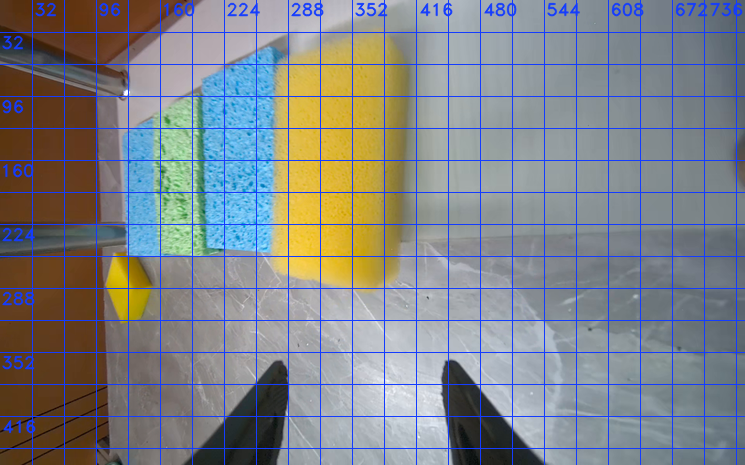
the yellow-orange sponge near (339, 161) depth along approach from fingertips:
64 mm
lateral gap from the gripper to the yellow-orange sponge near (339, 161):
left by 10 mm
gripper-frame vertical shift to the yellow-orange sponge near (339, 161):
up by 57 mm
